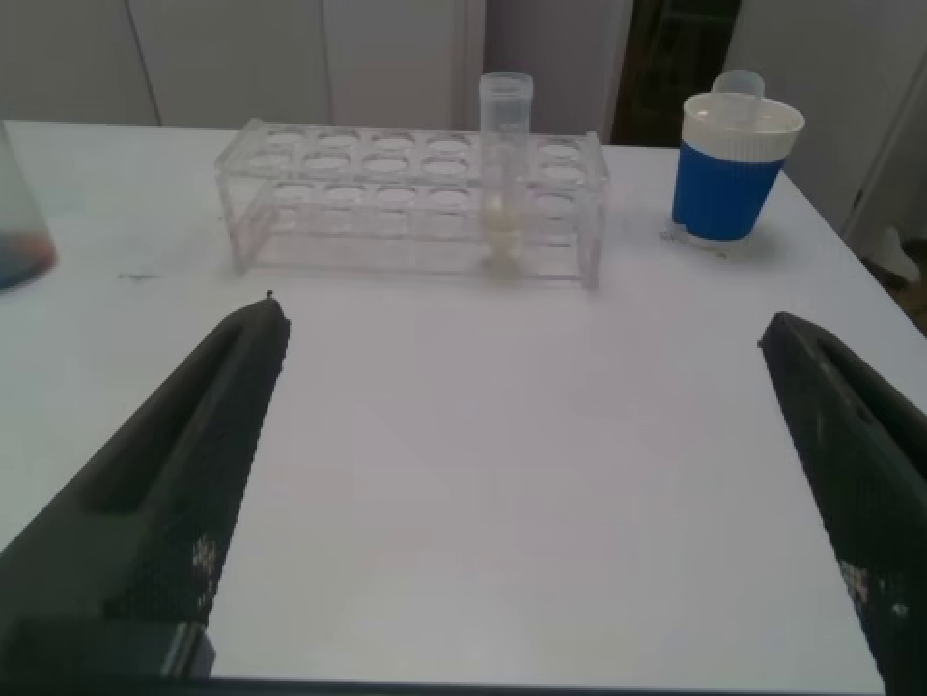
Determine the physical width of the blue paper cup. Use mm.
65mm

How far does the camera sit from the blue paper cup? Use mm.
405mm

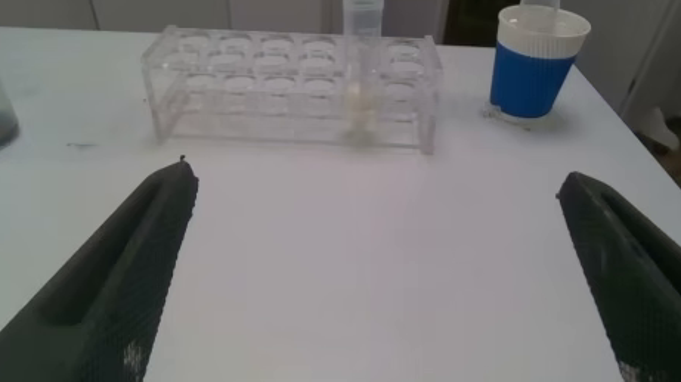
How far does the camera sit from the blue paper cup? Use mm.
408mm

